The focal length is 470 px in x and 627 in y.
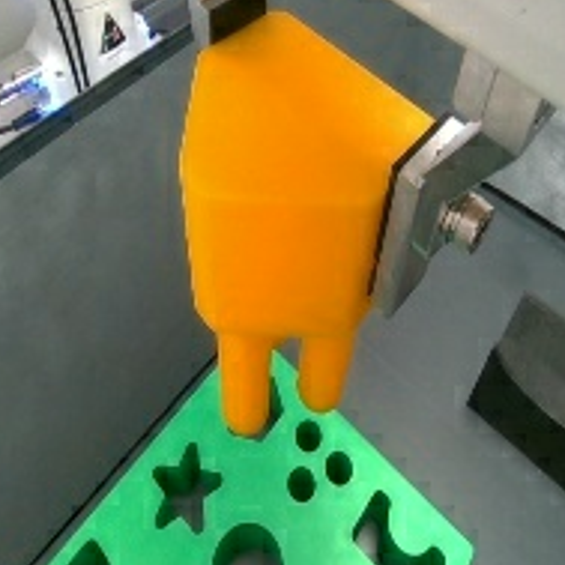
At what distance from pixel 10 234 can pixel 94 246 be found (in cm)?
6.6

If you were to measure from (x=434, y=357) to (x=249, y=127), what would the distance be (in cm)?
40.0

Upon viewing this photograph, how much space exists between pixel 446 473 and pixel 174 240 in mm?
301

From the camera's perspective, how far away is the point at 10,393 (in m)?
0.371

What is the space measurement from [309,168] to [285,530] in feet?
0.922

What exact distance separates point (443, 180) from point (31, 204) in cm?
36.8

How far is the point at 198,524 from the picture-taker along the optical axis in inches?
15.50

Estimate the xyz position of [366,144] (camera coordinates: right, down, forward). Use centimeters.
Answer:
(2.2, -2.7, 12.5)

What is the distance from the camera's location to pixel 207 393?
405 millimetres

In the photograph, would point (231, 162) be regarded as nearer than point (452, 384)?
Yes

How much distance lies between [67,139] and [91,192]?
0.126 ft

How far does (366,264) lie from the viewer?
13.0cm

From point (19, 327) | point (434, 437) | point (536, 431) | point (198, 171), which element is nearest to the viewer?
point (198, 171)

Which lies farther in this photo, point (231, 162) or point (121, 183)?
point (121, 183)

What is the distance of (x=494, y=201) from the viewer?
0.591 m

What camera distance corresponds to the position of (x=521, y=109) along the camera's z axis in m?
0.090

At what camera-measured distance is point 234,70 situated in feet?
0.455

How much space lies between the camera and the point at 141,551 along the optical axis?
0.342 m

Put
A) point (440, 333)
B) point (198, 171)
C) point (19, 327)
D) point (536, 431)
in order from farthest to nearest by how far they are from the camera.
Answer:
point (440, 333) → point (536, 431) → point (19, 327) → point (198, 171)

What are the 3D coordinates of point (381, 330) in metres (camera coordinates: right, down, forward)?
(0.104, 0.038, 0.497)

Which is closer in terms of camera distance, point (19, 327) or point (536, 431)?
point (19, 327)

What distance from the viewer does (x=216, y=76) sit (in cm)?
13.7

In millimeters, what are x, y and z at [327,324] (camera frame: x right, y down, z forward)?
(14, 10, 144)
